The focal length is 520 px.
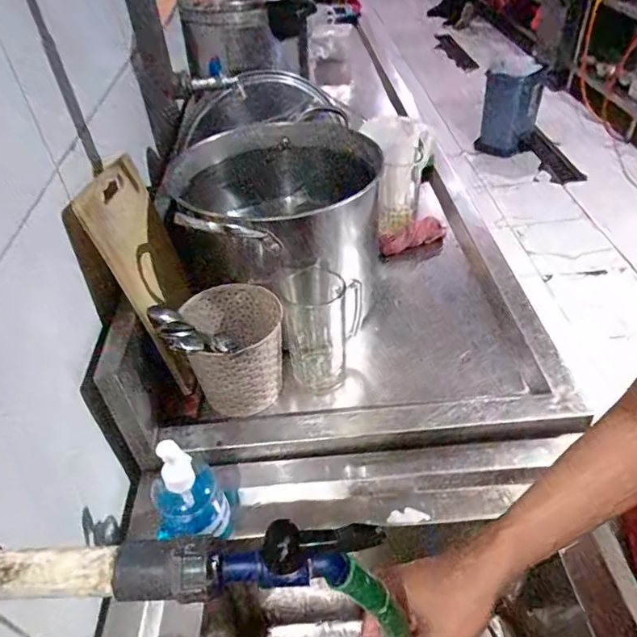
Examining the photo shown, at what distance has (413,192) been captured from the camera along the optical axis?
1069 mm

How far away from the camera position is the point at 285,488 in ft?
2.17

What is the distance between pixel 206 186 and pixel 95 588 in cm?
71.4

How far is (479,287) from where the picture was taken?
3.151ft

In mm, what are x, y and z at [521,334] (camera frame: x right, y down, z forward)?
(323, 26, 822)

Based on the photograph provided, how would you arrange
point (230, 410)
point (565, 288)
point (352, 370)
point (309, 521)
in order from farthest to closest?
point (565, 288) → point (352, 370) → point (230, 410) → point (309, 521)

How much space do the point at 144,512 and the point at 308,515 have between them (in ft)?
0.69

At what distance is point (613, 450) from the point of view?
0.38m

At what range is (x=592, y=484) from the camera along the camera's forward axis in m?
0.38

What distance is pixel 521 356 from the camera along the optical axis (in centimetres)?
78.5

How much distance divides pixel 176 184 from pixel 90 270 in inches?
11.43

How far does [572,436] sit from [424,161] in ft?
2.06

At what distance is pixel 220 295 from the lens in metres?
0.73

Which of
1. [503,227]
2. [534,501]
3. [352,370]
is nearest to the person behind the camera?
[534,501]

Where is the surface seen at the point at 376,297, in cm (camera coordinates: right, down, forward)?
(10.8, -3.9, 96.0)

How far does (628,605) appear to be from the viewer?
512mm

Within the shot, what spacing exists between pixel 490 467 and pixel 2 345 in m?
0.64

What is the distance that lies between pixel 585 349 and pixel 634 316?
29.6 cm

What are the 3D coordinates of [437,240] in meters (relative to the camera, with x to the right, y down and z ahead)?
(0.237, -0.155, 1.032)

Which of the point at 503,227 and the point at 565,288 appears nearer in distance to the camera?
the point at 565,288

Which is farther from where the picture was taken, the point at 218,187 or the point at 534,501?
the point at 218,187

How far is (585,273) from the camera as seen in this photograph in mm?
2467
